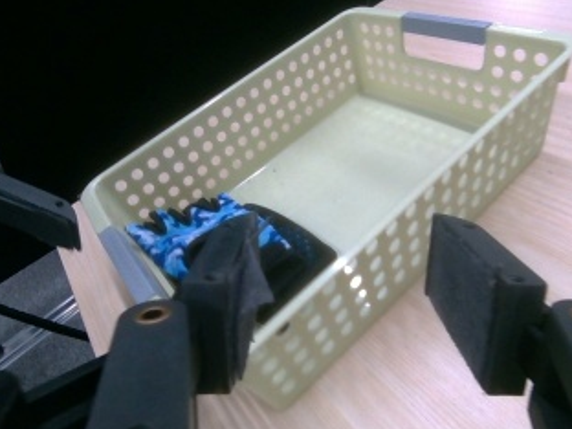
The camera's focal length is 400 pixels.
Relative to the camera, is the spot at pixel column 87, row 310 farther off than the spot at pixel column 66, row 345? No.
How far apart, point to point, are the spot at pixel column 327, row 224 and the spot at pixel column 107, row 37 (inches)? 33 inches.
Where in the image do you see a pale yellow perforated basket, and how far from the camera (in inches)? column 406, row 239, 9 inches
